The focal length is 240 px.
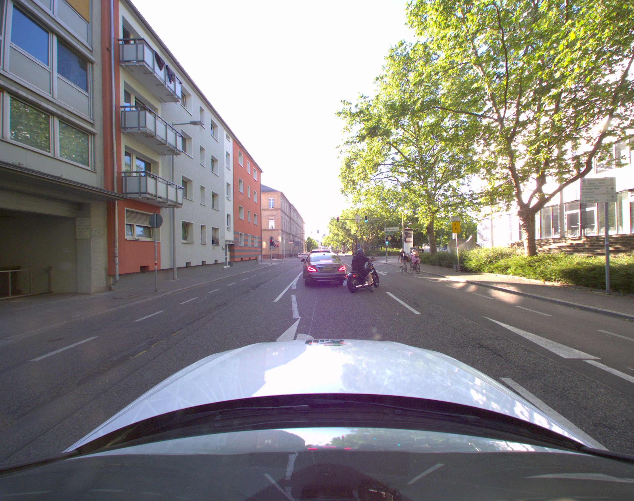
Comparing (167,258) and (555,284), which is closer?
(555,284)

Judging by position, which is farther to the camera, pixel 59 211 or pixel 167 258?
pixel 167 258

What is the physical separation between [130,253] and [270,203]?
40246mm

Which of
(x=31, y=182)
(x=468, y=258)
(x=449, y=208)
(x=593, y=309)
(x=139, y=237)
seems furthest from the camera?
(x=449, y=208)

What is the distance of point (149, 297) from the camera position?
874 cm

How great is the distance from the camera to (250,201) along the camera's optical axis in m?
27.4

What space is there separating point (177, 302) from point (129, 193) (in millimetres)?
5718

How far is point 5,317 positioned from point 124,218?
5.17 m

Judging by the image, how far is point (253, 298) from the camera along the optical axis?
8019 millimetres

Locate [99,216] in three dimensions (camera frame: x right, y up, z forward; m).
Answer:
(-8.61, 1.26, 9.19)

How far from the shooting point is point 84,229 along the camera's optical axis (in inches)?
350

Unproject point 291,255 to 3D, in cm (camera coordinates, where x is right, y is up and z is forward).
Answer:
(-763, -168, 6091)

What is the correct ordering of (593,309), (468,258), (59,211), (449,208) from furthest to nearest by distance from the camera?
(449,208) → (468,258) → (59,211) → (593,309)

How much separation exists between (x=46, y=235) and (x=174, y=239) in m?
4.67

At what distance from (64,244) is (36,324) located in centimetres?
520

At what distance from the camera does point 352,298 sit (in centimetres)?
756

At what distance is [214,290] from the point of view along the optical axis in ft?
32.8

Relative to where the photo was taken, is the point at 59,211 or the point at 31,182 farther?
the point at 59,211

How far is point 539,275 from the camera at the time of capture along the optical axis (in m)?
9.67

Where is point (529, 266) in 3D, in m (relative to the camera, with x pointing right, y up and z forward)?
(9.04, -0.74, 10.28)

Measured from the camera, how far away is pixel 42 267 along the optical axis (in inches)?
357

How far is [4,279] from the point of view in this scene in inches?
334

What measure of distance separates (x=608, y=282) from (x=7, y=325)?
16249 mm
